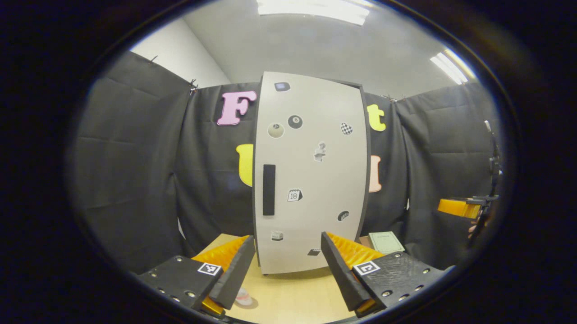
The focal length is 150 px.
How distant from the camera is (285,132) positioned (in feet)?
1.431

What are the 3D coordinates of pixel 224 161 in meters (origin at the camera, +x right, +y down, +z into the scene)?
(-0.435, -0.021, 0.926)

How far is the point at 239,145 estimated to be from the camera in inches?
37.18

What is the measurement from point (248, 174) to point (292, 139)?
1.885ft

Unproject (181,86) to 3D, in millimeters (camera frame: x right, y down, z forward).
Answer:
(-961, -803, 844)

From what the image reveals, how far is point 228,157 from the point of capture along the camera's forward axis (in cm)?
93.3

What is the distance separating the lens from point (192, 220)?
853 mm

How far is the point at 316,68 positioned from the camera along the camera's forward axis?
203.4 cm

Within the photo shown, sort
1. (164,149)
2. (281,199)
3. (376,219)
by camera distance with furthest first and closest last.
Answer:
(376,219) → (164,149) → (281,199)

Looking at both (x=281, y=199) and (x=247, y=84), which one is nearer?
(x=281, y=199)

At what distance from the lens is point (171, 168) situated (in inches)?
31.97

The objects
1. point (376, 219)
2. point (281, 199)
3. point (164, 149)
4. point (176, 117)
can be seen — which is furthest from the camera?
point (376, 219)

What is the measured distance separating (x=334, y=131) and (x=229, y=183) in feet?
2.521

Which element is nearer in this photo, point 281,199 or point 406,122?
point 281,199

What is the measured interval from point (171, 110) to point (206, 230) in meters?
1.105

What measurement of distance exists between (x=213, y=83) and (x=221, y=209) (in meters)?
2.239

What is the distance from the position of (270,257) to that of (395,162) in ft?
3.960

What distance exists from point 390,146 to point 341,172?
0.931 meters

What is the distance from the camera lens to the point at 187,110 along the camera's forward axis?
91.5cm

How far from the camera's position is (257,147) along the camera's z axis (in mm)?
429

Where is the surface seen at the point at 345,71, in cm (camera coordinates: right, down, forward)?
(107.4, -194.8, 197.0)

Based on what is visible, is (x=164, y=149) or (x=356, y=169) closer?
(x=356, y=169)

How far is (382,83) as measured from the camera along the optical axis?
6.450 feet
